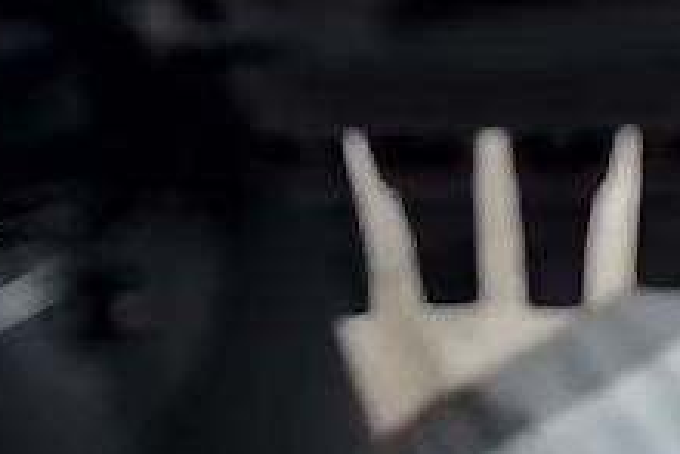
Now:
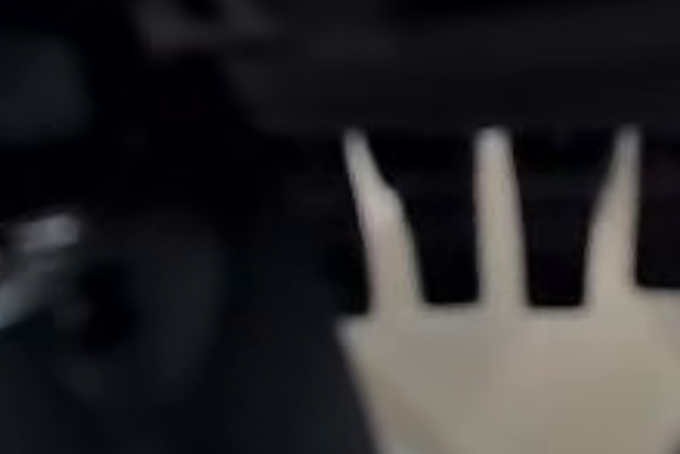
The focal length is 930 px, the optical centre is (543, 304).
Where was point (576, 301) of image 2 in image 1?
on the gripper
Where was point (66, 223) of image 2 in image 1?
on the gripper
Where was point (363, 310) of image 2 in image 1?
on the gripper
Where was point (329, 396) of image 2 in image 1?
on the gripper
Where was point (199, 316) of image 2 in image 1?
on the gripper
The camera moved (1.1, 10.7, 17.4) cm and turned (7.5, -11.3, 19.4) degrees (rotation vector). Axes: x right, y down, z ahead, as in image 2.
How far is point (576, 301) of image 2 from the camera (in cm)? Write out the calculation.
In image 1: it moves with the camera, so can't triangulate
Estimated depth ≈ 14.4 cm
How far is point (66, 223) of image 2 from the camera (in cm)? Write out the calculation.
In image 1: it moves with the camera, so can't triangulate
Estimated depth ≈ 6.3 cm
